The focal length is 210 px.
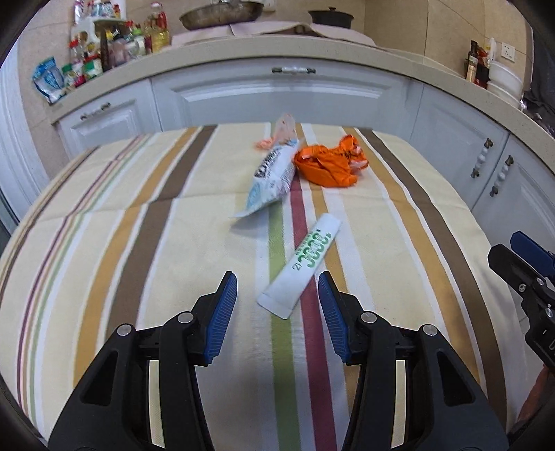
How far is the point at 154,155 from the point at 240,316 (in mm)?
283

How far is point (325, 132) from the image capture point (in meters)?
0.328

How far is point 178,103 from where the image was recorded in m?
0.481

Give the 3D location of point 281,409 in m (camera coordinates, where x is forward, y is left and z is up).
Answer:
(0.086, -0.001, -0.102)

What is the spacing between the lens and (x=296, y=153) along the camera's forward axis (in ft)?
0.689

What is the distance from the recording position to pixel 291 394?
0.092m

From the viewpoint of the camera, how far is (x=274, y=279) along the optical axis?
0.473 ft

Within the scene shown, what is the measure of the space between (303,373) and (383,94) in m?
0.747

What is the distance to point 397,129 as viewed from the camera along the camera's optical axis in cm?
64.2

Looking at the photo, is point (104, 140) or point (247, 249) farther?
point (104, 140)

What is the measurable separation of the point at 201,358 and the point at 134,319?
96 millimetres

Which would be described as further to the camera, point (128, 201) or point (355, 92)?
point (355, 92)

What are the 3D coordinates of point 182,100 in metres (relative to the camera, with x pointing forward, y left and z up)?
(0.476, 0.265, 0.342)

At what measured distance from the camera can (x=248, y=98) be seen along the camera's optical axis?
1.672ft

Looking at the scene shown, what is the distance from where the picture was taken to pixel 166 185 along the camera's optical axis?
225mm

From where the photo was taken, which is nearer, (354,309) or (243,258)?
(354,309)

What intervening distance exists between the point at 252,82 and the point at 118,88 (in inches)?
15.19

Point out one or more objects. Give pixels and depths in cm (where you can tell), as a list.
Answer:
- small clear wrapper (283, 130)
- striped tablecloth (104, 243): 16.3 cm
- crumpled orange bag (330, 163): 20.3 cm
